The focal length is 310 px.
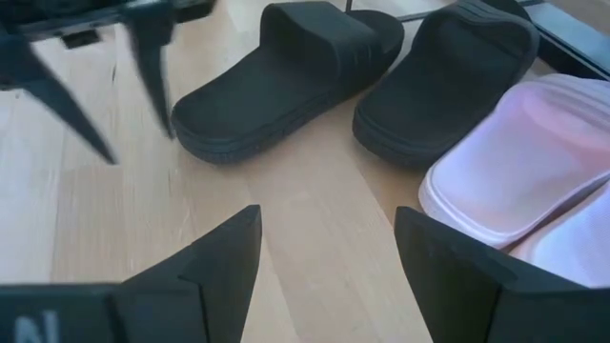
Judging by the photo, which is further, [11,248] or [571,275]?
[11,248]

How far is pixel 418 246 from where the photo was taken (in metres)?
0.088

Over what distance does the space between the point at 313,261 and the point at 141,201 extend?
14.9 cm

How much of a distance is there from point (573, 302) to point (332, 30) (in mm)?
301

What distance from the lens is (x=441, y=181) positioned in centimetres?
22.9

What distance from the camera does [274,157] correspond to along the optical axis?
0.916 ft

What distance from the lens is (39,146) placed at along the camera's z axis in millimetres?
286

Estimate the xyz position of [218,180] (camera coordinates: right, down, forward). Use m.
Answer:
(-0.073, 0.010, 0.264)

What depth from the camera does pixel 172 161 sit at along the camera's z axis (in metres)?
0.276

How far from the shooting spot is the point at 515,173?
24.4 centimetres

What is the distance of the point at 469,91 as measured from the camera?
298mm

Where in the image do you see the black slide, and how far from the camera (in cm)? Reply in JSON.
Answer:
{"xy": [285, 77], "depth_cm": 30.5}

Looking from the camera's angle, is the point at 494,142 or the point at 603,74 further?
the point at 603,74

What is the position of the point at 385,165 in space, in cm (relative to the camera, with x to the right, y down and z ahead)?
(7.3, -0.4, 27.4)

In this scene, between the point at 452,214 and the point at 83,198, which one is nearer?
the point at 452,214

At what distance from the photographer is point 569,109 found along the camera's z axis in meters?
0.263

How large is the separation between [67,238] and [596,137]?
17.02 inches

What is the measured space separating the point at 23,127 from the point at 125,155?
0.119 meters
